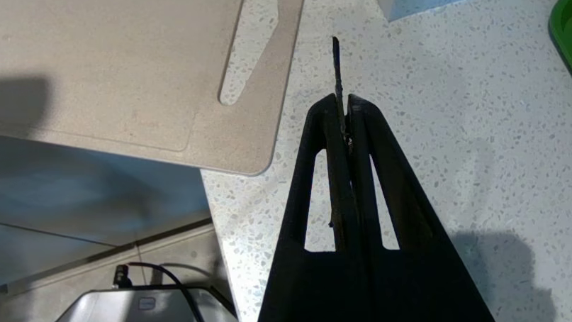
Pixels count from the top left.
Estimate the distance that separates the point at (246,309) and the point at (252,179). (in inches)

3.2 inches

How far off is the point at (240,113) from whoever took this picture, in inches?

13.0 inches

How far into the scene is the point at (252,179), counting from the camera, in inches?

12.4 inches

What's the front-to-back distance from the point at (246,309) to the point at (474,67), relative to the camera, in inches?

1.9 inches

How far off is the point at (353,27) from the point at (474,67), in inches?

3.8 inches

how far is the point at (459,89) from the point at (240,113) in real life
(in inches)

6.4 inches

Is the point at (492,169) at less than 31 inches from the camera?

yes

